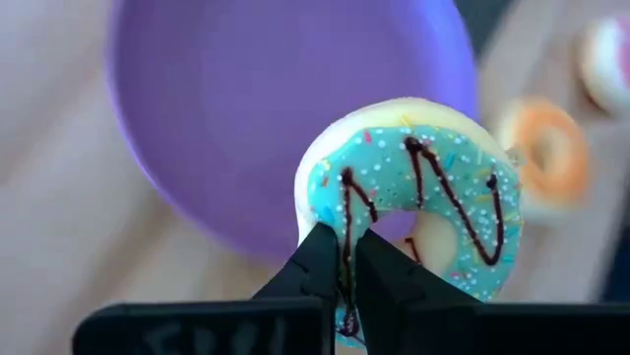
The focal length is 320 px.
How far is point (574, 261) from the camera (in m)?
0.28
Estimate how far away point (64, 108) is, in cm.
15.0
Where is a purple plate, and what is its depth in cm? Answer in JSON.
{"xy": [239, 73], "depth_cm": 17.7}
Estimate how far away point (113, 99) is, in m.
0.14
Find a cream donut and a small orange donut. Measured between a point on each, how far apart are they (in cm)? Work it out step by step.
Cream donut: pixel (406, 157), depth ≈ 9.5 cm
Small orange donut: pixel (538, 132), depth ≈ 22.8 cm
Difference in the image plane ≈ 13.6 cm
Depth difference = 22.8 - 9.5 = 13.3 cm
Straight-line distance = √(difference in the image plane² + depth difference²) = √(13.6² + 13.3²) = 19.0 cm
